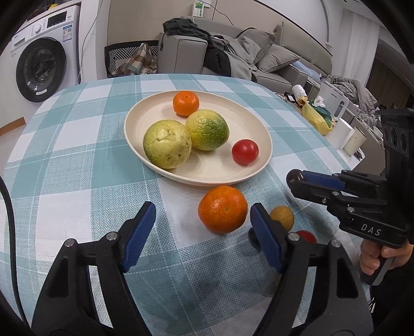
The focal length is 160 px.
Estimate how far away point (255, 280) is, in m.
0.107
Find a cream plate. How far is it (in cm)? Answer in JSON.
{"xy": [256, 132], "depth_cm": 23.3}
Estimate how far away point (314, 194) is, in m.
0.123
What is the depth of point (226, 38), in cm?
102.5
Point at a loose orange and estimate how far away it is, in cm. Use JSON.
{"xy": [223, 209], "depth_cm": 11.7}
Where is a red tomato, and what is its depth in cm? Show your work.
Pixel: (245, 152)
Edge pixels: (239, 140), (251, 163)
Size in the image = sqrt((251 - 239)^2 + (163 - 140)^2) = 26 px
True size: about 3.1 cm
Distance from the camera = focal length * true size / size in the image = 160 * 3.1 / 26 = 19.1 cm
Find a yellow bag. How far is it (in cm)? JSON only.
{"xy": [317, 118], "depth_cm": 51.4}
